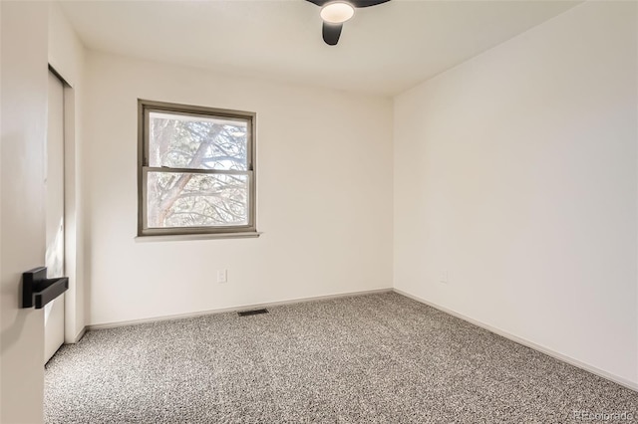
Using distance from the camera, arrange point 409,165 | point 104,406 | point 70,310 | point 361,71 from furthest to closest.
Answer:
point 409,165 > point 361,71 > point 70,310 > point 104,406

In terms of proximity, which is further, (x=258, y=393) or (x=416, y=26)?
(x=416, y=26)

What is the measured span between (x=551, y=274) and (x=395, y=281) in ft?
6.14

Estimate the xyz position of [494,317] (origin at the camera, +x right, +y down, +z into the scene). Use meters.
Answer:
(1.53, 0.92, 2.77)

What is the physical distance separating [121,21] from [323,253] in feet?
9.05

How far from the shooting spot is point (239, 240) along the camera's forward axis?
3.30 meters

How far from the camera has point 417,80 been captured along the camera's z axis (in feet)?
11.3

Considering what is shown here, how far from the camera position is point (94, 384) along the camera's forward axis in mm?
1934

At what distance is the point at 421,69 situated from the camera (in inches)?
125

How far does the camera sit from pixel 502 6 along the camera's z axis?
7.15 ft

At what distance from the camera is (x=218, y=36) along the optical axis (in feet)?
8.31

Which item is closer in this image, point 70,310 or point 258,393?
point 258,393

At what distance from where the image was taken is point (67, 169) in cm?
247

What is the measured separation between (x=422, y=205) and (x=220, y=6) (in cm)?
266

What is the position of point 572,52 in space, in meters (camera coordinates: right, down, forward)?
(1.77, -1.12, 2.22)

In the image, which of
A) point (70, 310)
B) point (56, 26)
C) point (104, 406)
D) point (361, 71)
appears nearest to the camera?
point (104, 406)

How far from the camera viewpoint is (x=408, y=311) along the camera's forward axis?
10.7 ft

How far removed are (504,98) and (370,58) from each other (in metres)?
1.21

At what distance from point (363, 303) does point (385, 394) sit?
170 centimetres

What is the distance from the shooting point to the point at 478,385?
75.7 inches

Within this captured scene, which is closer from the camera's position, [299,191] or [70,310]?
[70,310]

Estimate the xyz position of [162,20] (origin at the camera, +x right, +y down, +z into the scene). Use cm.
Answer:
(-114, -140, 232)

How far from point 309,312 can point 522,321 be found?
187 centimetres
